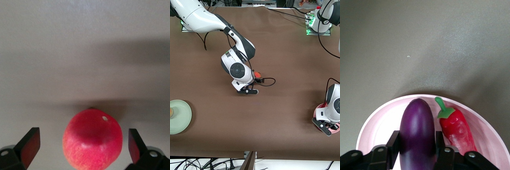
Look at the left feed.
what's the side-to-side gap from the fingers to the red pomegranate-like fruit at (92, 142)
-> Right 0.8 centimeters.
The red pomegranate-like fruit at (92, 142) relative to the end effector axis, up/down, as seen from the wrist camera?
-> Down 1.5 centimeters.
i need the depth for the red pomegranate-like fruit at (92, 142)
A. 9.6 centimeters B. 5.5 centimeters C. 3.1 centimeters D. 16.9 centimeters
-> D. 16.9 centimeters
